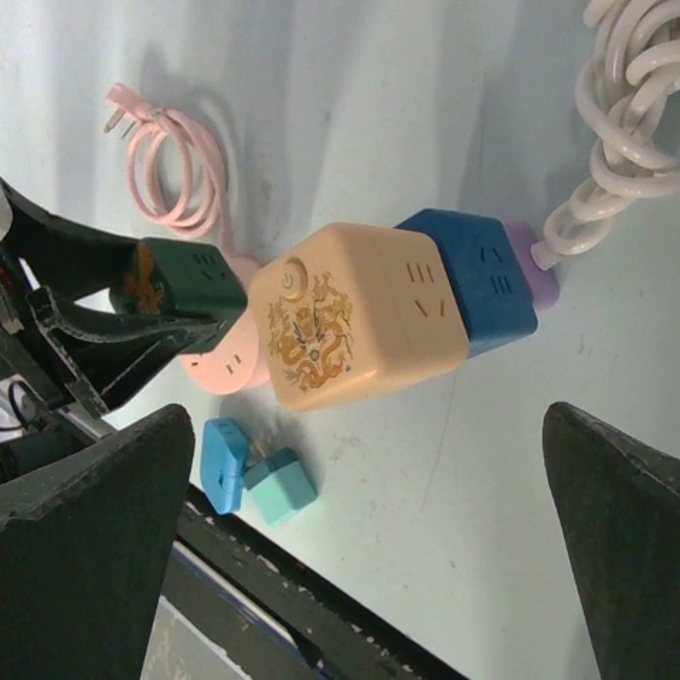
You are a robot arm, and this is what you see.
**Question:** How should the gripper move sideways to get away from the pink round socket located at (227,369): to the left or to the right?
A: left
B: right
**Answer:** B

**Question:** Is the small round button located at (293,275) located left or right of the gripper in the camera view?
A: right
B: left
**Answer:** B

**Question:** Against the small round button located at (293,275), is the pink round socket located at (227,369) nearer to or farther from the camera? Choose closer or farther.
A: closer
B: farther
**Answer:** B

